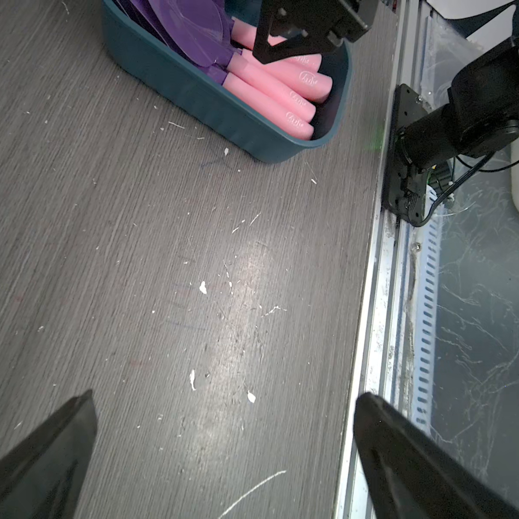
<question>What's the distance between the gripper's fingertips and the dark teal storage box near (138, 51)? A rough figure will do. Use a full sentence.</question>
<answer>The dark teal storage box near (138, 51) is located 262 mm from the end effector's fingertips.</answer>
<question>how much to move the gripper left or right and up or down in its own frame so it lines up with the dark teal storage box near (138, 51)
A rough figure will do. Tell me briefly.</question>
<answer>It's 67 mm to the left and 117 mm up.</answer>
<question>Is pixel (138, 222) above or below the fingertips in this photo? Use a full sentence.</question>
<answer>In the photo, pixel (138, 222) is above the fingertips.</answer>
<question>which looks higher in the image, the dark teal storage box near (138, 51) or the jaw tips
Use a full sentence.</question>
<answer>In the image, the dark teal storage box near (138, 51) appears higher than the jaw tips.</answer>
